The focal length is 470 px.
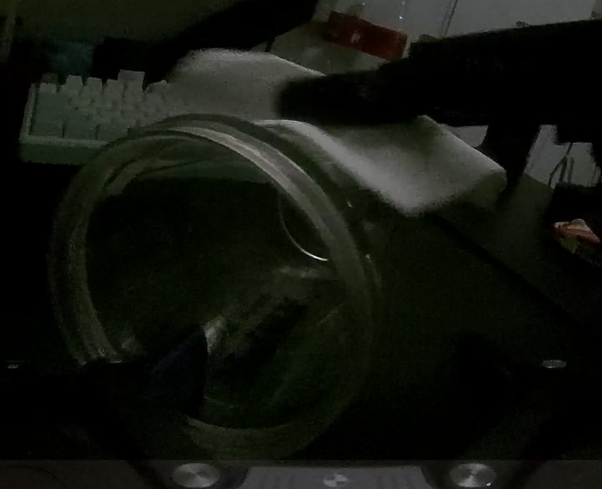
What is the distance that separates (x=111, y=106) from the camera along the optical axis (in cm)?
33.6

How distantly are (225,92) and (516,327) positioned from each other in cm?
21.1

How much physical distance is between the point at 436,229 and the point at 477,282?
8.5 cm

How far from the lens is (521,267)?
35.6 cm

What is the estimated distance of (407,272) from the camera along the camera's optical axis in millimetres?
286

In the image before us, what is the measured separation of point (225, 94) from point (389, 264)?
0.158 meters

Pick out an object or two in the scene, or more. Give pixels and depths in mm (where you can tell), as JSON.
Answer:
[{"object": "white box", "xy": [422, 162]}, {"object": "white keyboard", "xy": [99, 111], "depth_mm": 322}, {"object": "clear glass jar", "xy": [213, 287]}]

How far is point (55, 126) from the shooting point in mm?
284

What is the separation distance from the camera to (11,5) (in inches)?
16.29

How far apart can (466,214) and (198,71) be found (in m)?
0.344

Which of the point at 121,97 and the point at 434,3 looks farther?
the point at 434,3

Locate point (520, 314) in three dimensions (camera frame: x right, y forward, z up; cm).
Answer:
(14.1, 27.7, -4.7)

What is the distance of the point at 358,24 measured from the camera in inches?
23.82

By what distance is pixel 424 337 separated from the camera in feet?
0.738

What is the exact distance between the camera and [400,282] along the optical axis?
0.890 feet

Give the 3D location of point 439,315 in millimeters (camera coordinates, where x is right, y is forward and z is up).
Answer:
(76, 248, -40)
